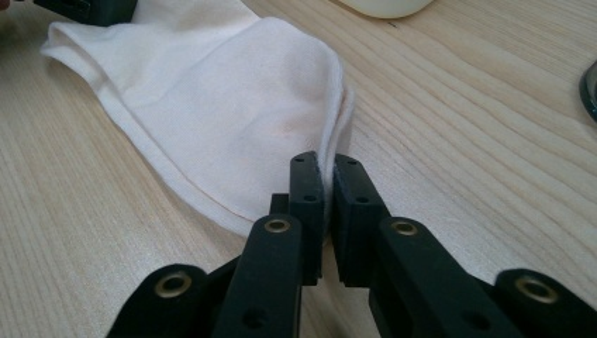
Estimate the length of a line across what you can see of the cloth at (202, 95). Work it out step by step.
True size ≈ 8.0 cm
Endpoints: (143, 152), (281, 22)
Size in the image = √((281 − 143)² + (152 − 22)²) = 190 px
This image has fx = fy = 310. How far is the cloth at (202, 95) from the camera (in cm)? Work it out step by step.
Depth = focal length × true size / size in the image = 310 × 8.0 / 190 = 13.1 cm
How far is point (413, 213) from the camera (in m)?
0.109
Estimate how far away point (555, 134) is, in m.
0.120
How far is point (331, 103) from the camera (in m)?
0.101
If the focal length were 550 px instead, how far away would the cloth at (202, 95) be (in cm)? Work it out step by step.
Depth = focal length × true size / size in the image = 550 × 8.0 / 190 = 23.2 cm
